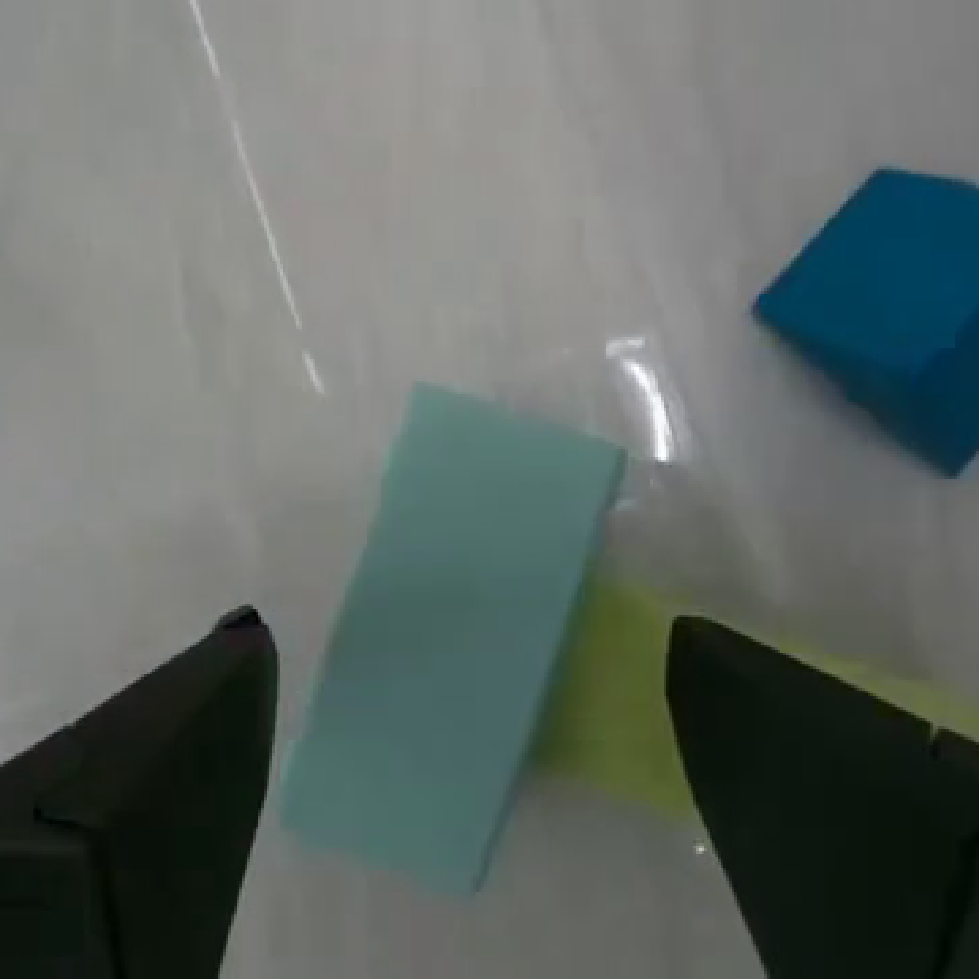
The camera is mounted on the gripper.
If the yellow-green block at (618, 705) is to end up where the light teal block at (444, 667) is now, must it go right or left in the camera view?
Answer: left
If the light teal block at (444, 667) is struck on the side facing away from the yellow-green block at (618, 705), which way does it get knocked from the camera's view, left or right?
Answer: right
